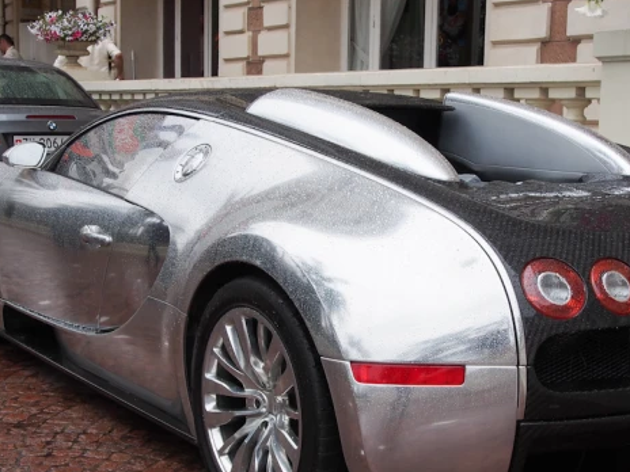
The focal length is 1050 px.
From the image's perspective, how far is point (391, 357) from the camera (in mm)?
2552

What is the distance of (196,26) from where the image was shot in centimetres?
1640

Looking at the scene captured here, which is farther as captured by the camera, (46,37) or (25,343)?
(46,37)

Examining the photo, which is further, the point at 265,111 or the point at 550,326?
the point at 265,111

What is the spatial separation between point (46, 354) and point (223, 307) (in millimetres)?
1518

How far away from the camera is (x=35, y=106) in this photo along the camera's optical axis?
8.07 meters

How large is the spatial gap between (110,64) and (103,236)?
12.4 meters

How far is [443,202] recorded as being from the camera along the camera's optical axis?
2764mm

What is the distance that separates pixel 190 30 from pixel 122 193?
13.1 metres

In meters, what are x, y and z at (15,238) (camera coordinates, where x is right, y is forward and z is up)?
(-1.26, 4.51, -0.01)

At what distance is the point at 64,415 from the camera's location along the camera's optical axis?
4218 mm

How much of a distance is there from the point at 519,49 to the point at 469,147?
4.94 meters

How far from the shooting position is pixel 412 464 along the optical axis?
257 centimetres

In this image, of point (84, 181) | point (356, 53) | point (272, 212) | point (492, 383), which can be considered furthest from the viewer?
point (356, 53)

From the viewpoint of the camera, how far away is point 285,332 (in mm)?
2804

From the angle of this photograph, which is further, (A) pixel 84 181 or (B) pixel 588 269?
(A) pixel 84 181

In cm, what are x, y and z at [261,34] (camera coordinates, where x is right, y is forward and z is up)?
(-65, 1276, 244)

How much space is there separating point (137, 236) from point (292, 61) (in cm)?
885

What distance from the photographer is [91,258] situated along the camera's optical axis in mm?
3848

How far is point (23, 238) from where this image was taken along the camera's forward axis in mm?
4424

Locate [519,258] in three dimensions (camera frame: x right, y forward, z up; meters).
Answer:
(0.51, 2.59, -0.06)

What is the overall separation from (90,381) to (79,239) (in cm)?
53

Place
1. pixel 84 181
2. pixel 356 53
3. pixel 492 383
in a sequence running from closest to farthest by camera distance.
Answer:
1. pixel 492 383
2. pixel 84 181
3. pixel 356 53
